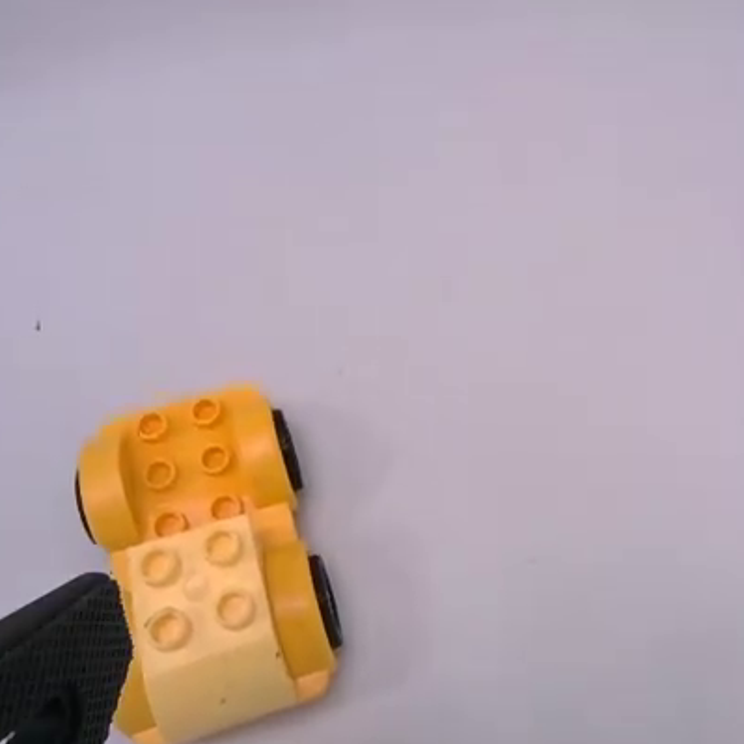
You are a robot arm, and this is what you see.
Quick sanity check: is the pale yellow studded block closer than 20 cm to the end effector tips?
Yes
